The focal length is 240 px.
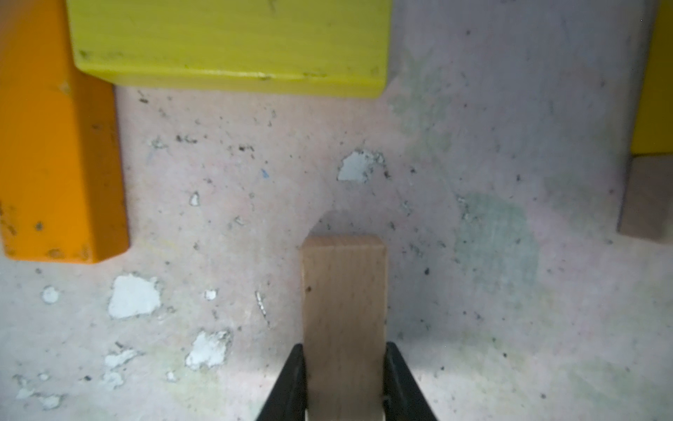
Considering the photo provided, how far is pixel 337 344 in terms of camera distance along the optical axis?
0.078 metres

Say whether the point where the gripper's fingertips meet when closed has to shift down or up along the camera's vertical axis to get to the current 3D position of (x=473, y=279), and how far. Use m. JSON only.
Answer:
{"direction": "up", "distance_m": 0.027}

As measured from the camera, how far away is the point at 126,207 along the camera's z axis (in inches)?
3.44

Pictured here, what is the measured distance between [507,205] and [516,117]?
0.096ft

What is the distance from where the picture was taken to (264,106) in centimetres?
8.3

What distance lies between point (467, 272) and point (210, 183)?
104 millimetres

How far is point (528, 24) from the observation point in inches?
3.10

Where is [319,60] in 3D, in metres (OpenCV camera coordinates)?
(-0.006, -0.042, 0.068)

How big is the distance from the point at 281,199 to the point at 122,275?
0.070 meters

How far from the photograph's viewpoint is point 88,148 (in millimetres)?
73

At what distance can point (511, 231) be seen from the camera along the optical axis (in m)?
0.092

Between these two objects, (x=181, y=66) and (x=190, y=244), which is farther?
(x=190, y=244)

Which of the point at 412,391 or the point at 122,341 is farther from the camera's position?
the point at 122,341

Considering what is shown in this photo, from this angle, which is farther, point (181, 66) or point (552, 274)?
point (552, 274)

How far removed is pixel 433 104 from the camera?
0.083 m

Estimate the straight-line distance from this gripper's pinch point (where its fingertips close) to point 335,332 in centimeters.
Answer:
2.4

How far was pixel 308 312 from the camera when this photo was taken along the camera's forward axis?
0.251 ft

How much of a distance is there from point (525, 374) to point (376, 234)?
8.9 centimetres

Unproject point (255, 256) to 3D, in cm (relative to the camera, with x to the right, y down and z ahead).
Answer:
(-3.3, 1.4, 9.3)

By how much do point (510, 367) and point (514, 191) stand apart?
0.235 feet

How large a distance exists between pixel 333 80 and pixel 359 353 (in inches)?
3.19

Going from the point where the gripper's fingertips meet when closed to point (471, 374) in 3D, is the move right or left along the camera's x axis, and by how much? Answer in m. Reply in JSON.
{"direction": "right", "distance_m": 0.057}

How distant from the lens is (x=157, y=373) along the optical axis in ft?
0.333

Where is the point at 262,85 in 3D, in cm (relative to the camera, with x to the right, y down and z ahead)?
(-2.4, -3.9, 7.5)

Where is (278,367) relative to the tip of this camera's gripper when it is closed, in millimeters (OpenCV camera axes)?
(-27, 9, 6)
